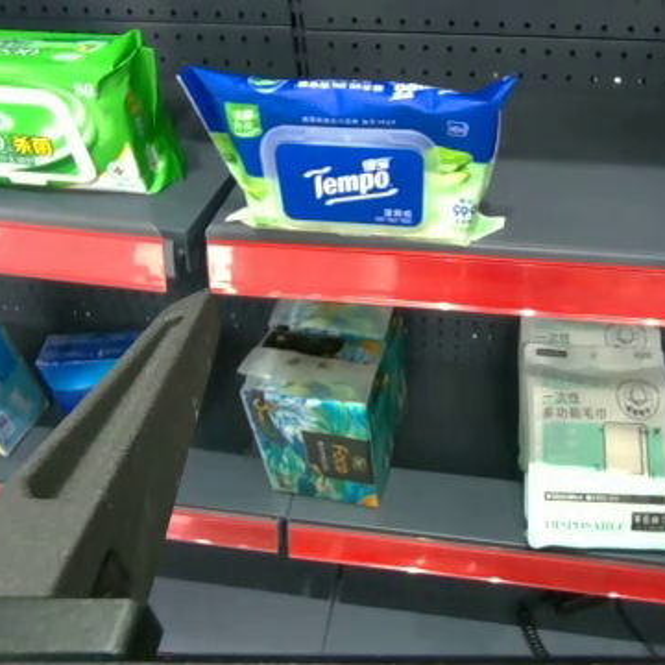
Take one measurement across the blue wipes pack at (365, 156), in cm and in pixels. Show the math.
Actual size ≈ 17.9 cm
Edge pixels: (218, 151), (493, 161)
Apparent size = √((493 - 218)² + (161 - 151)²) = 275 px
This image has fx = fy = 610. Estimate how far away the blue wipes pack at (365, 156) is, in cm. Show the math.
Distance from the camera = focal length × actual size / apparent size = 610 × 17.9 / 275 = 39.7 cm
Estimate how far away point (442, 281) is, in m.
0.422
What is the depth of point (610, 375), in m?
0.720
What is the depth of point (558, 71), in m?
0.606
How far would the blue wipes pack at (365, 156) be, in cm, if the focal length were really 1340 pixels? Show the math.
Distance from the camera = focal length × actual size / apparent size = 1340 × 17.9 / 275 = 87.2 cm
